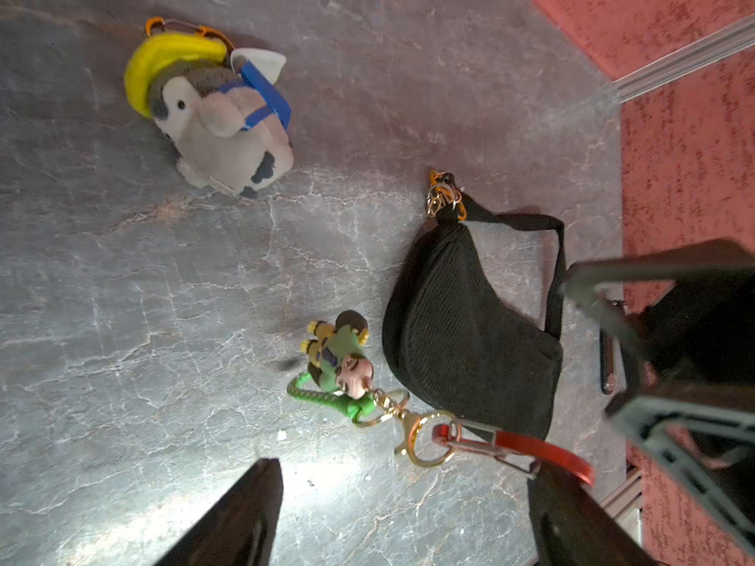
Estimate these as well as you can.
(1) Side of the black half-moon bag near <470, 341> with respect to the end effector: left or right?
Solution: right
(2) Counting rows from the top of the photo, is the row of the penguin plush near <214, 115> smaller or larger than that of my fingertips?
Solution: smaller
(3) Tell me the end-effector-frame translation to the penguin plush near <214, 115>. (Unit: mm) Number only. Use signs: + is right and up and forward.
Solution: -98, 86, 126
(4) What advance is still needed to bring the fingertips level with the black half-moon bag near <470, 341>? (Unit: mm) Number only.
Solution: 210
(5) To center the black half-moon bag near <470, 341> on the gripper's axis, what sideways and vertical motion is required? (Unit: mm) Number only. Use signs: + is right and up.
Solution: 69, -108
